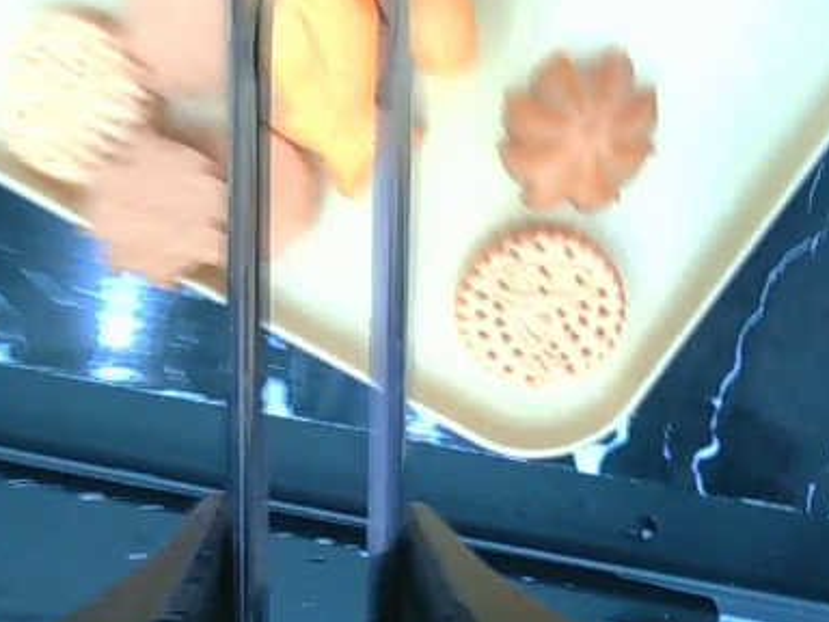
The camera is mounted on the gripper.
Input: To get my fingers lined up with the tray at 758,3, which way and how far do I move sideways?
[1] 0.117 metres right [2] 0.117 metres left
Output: 1
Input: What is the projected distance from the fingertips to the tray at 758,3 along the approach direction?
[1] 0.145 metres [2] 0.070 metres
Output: 1
